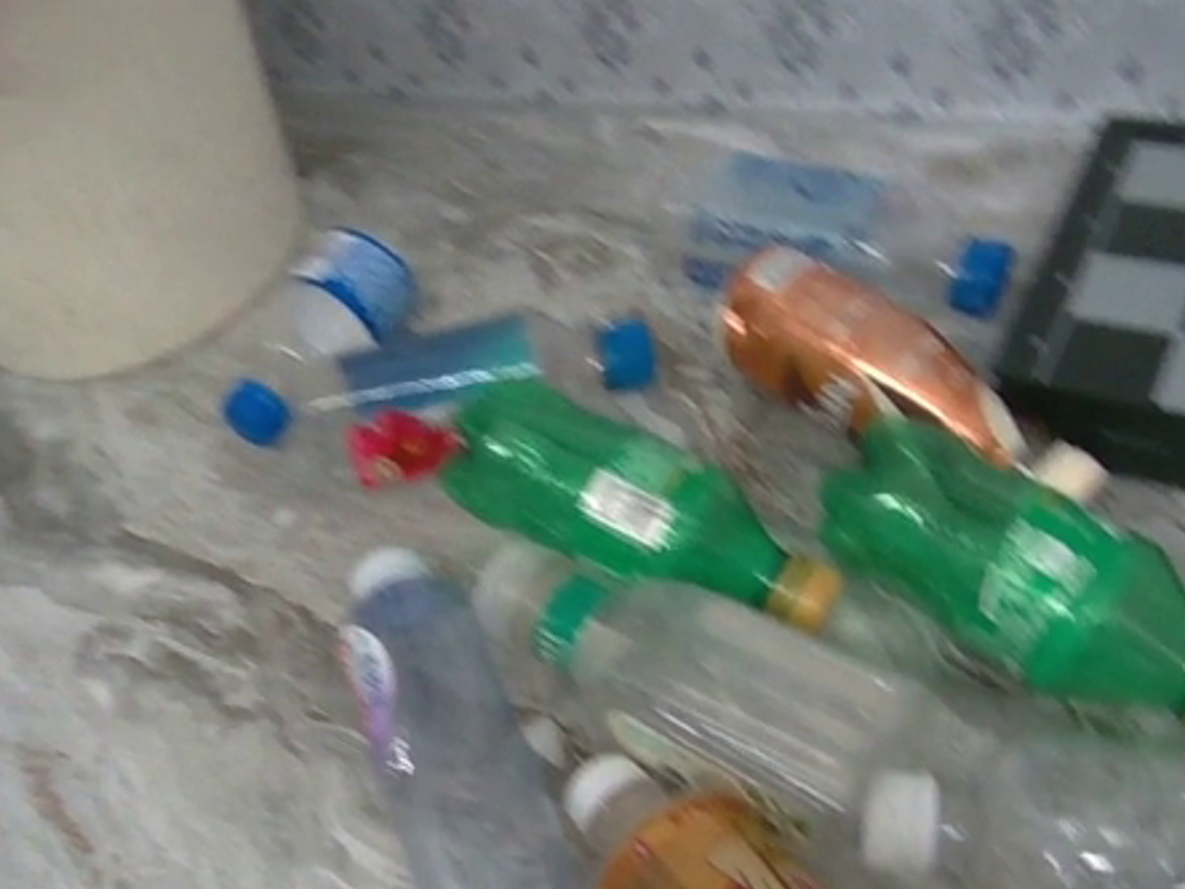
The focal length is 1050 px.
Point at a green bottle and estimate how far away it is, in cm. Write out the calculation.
Pixel: (1047, 591)
Opposite edges: (1017, 673), (1098, 520)
Size in the image = sqrt((1098 - 1017)^2 + (673 - 520)^2) = 173 px
Actual size ≈ 5.6 cm
Depth = focal length * actual size / size in the image = 1050 * 5.6 / 173 = 34.0 cm
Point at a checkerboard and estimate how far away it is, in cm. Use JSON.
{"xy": [1178, 343], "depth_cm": 39.8}
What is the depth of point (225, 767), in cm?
42.4
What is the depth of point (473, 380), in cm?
45.6
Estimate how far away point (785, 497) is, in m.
0.444
